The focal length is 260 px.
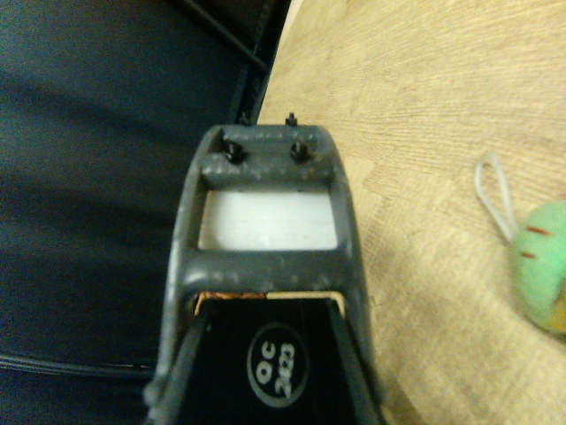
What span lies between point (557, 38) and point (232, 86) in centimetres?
52.9

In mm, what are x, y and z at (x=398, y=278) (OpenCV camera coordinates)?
(74, 52, 154)

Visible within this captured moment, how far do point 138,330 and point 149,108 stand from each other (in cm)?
48.9

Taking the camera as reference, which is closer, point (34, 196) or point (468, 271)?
point (468, 271)

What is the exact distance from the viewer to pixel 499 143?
4.82 inches

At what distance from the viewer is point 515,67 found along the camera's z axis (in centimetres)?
12.2

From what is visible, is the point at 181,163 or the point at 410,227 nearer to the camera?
the point at 410,227

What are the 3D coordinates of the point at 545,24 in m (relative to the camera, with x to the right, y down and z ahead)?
(0.125, -0.077, 0.112)

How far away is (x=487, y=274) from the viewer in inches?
4.50

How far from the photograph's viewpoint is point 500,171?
0.396 feet

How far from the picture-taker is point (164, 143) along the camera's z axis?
1.756ft

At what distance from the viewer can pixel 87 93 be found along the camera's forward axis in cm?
47.4

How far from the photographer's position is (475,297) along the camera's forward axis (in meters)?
0.117

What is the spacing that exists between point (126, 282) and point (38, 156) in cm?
30.2

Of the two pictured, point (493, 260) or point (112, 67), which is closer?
point (493, 260)

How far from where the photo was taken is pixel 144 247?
555 mm

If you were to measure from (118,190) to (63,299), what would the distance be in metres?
0.252

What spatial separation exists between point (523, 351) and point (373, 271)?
0.082 metres

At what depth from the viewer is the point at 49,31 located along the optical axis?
438 mm

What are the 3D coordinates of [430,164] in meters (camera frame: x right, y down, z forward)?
(0.092, -0.016, 0.153)

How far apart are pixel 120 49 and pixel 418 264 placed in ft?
1.924
